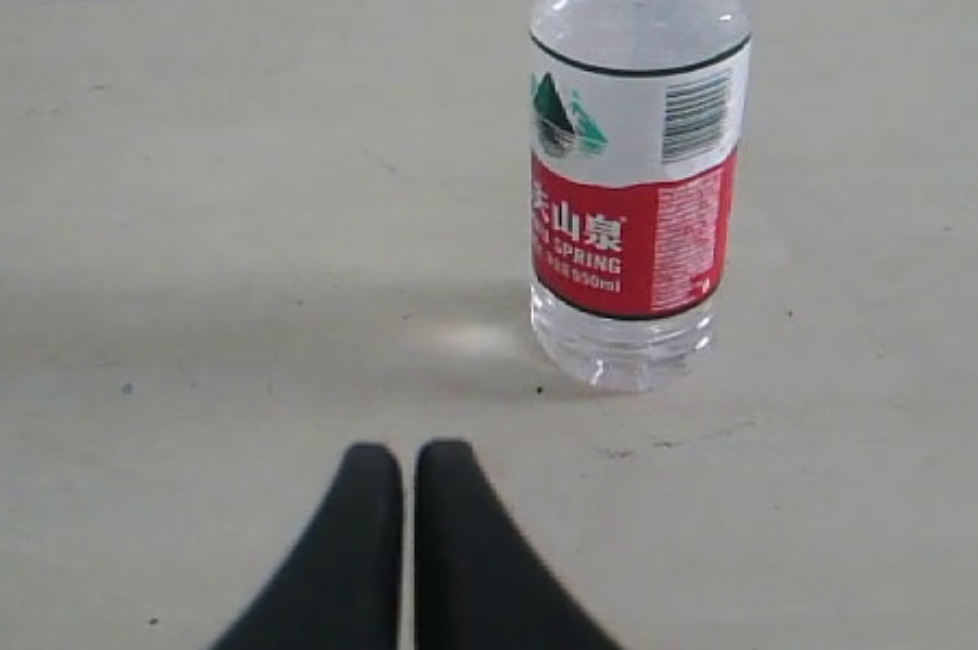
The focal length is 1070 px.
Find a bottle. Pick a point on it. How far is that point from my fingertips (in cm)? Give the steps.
Where the fingertips would meet: pixel (412, 514), depth ≈ 12.0 cm
Bottle: pixel (640, 9), depth ≈ 29.7 cm
Forward = object depth − fingertip depth = 29.7 − 12.0 = 17.7 cm
Right of the fingertips ≈ 6.2 cm
Down from the fingertips ≈ -9.3 cm
Straight-line distance = √(forward² + right² + down²) = √(17.7² + 6.2² + (-9.3)²) = 20.9 cm
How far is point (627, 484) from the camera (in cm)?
33.2
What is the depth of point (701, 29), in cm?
29.7
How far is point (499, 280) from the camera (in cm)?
41.9
